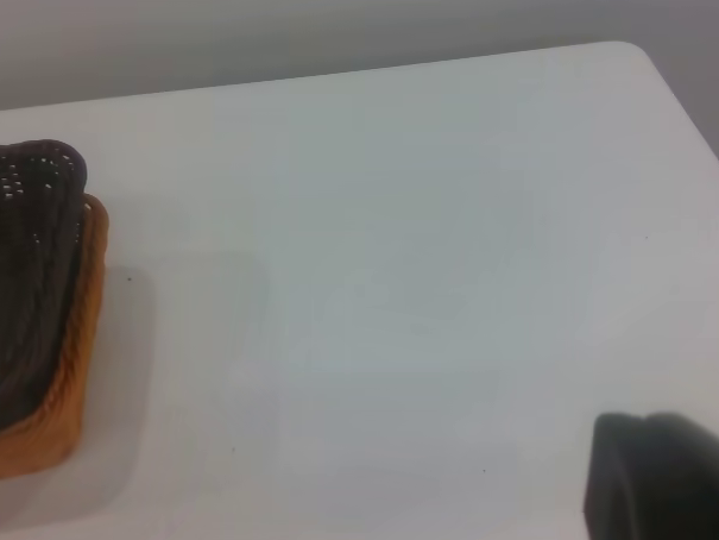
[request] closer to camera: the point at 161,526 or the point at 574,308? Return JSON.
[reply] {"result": "point at 161,526"}
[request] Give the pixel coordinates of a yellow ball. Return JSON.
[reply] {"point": null}
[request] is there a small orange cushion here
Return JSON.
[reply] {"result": false}
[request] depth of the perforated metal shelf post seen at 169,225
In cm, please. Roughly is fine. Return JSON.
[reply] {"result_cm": null}
